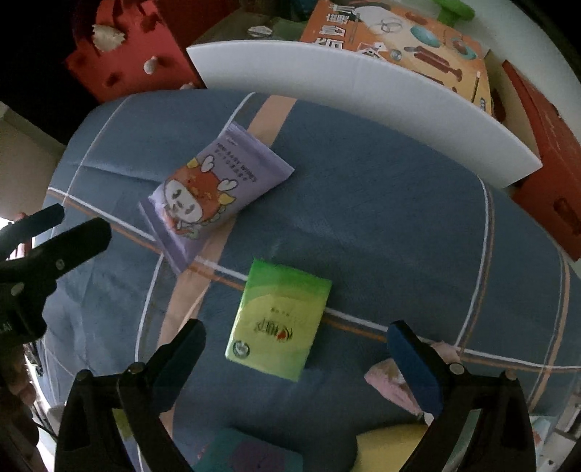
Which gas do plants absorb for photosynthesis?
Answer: Carbon dioxide
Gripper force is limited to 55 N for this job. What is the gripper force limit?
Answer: The gripper force limit is 55 N.
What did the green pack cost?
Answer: I can't tell its price from the photo.
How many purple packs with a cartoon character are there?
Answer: There is one purple pack with a cartoon character.
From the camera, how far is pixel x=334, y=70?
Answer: 14.4 cm.
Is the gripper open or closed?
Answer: Open
